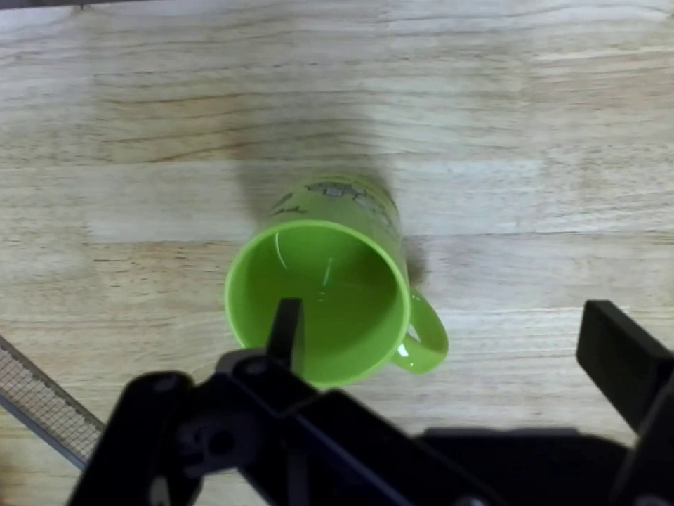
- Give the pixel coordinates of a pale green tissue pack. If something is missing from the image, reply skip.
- skip
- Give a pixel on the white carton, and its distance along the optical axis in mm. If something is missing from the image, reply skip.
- skip
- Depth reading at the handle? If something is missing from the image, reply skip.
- 271 mm
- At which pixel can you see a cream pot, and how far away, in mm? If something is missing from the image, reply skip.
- skip
